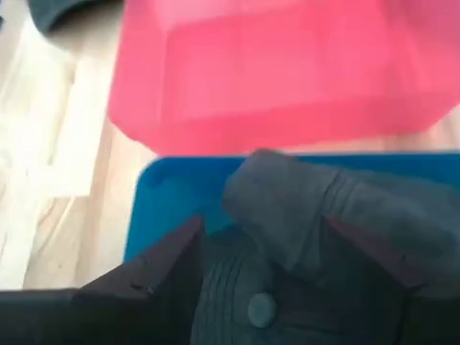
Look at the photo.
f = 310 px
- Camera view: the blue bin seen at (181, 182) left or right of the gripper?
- Left
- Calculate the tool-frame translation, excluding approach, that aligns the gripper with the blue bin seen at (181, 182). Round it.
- Left: 2 inches / down: 1 inch
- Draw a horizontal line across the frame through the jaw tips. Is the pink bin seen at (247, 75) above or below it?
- Above
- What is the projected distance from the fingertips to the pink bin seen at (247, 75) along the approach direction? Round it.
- ~9 inches
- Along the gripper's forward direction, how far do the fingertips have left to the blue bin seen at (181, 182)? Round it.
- ~4 inches
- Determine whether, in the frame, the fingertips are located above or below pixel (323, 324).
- Above
